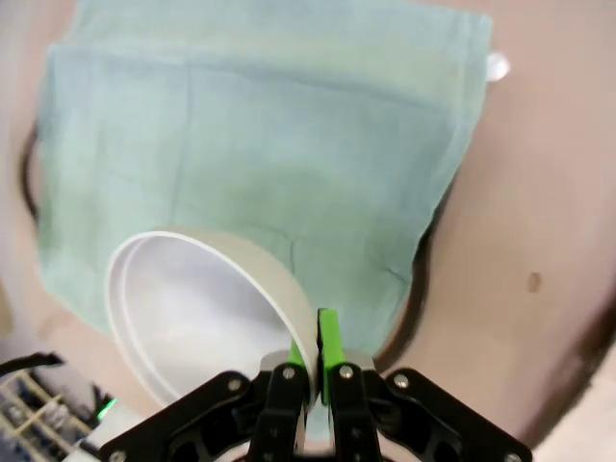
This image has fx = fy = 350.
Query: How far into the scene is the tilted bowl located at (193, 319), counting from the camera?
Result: 17.3 cm.
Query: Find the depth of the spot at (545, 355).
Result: 23.3 cm.
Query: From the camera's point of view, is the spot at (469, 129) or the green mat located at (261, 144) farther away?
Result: The green mat located at (261, 144).
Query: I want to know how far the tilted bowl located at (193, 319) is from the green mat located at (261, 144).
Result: 13.1 cm.
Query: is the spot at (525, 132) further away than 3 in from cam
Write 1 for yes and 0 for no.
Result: 1
